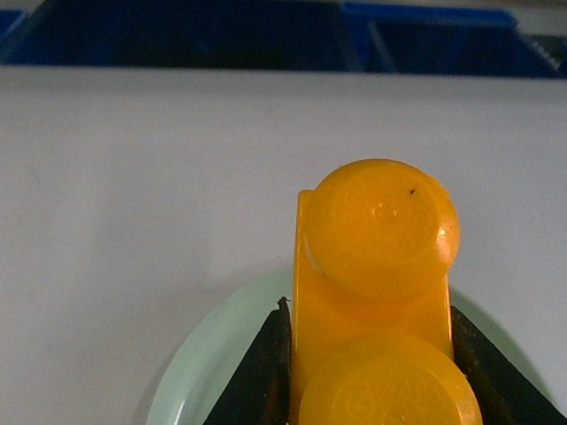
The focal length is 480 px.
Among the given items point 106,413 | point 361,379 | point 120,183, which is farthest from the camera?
point 120,183

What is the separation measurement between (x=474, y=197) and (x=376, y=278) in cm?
26.5

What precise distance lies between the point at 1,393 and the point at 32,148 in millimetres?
158

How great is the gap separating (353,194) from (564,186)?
311mm

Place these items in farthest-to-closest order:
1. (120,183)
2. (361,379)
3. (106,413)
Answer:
(120,183), (106,413), (361,379)

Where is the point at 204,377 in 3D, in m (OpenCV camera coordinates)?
(-0.037, 0.078, 0.223)

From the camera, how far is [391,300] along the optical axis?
78 millimetres

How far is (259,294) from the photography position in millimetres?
243

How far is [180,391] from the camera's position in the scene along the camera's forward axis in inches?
8.47

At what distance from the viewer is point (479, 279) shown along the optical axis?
0.273 meters

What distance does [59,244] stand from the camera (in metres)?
0.273

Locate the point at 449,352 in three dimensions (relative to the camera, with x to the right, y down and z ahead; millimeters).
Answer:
(30, 25, 82)

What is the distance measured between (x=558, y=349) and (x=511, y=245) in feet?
0.230

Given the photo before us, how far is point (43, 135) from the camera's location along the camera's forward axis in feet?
1.064

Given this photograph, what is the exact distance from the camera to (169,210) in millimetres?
291

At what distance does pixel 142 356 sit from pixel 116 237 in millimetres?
75

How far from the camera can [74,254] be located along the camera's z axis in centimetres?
26.9

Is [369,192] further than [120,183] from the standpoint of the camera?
No

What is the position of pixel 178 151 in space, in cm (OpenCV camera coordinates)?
(-6.9, -4.1, 32.0)

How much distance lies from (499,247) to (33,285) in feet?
0.883

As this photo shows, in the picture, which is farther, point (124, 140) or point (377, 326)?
point (124, 140)

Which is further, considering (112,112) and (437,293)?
(112,112)

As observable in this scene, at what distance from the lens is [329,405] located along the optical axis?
67 mm
